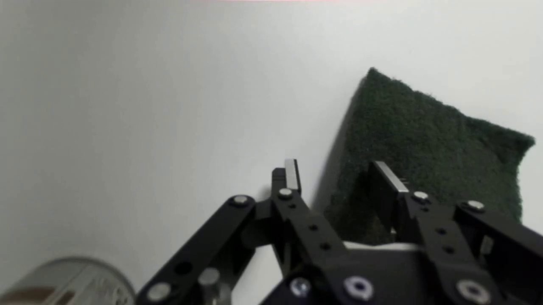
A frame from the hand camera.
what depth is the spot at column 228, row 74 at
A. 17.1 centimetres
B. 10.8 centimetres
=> A
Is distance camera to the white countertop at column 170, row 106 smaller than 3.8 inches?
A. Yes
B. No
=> B
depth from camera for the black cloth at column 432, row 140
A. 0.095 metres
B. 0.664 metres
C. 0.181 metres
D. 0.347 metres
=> C
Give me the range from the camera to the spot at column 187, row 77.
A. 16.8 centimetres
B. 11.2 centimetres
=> A
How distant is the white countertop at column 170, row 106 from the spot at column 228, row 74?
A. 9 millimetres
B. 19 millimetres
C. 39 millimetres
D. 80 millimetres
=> C
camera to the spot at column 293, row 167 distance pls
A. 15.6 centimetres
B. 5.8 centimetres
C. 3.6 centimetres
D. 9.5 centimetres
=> A
